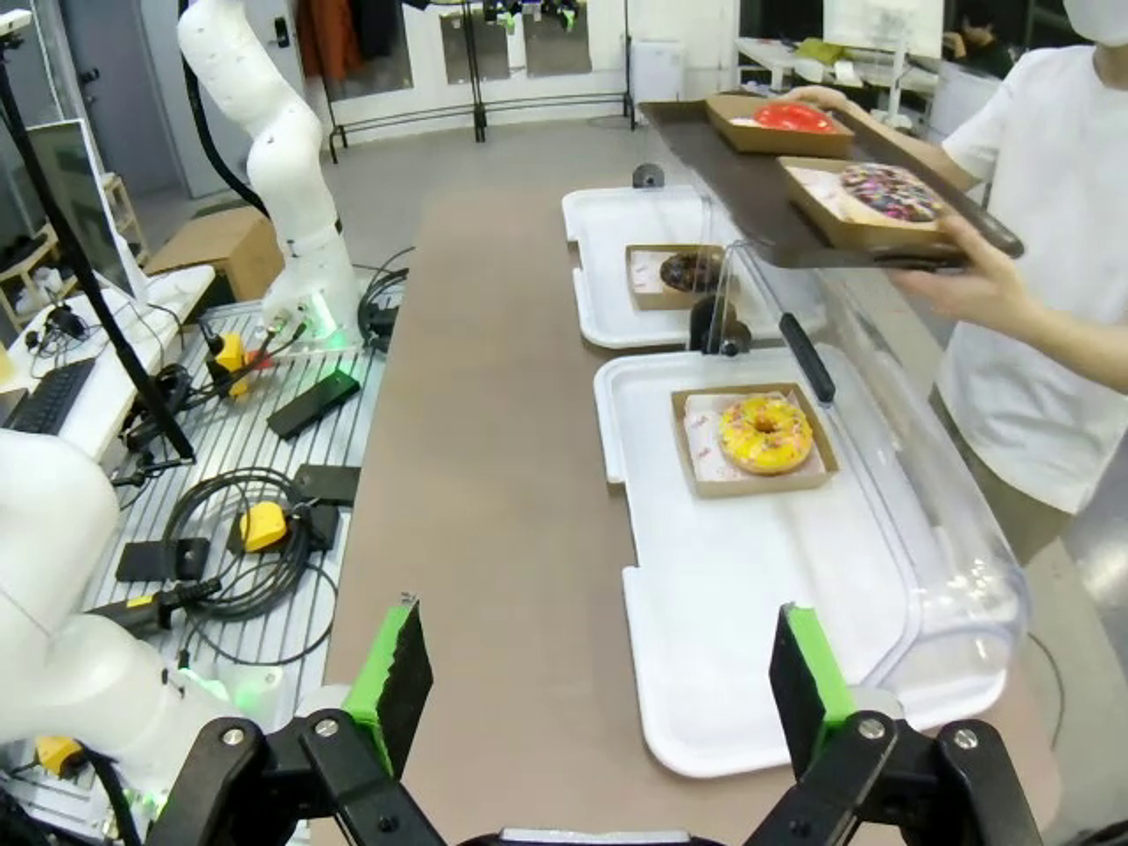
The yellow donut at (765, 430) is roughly 93mm across.
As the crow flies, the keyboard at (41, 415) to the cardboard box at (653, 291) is 1068mm.
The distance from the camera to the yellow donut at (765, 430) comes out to 616mm.
